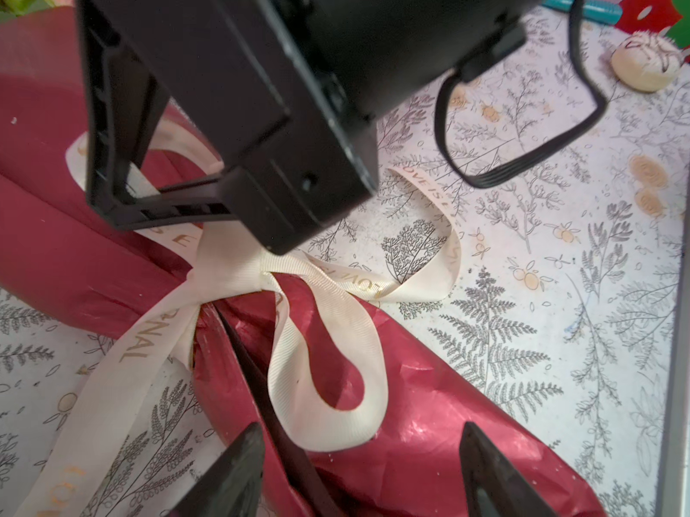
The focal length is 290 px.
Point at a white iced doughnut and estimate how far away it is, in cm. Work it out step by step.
Pixel: (647, 60)
Opposite edges: (625, 40), (669, 83)
Size in pixels = √((669 - 625)² + (83 - 40)²) = 62 px
Physical size ≈ 6.5 cm
Distance = focal length · physical size / size in pixels = 290 · 6.5 / 62 = 30.4 cm
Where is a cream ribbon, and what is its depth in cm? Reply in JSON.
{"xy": [81, 462], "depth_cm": 14.1}
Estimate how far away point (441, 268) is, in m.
0.210
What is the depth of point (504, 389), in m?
0.183
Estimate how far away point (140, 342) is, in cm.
12.9
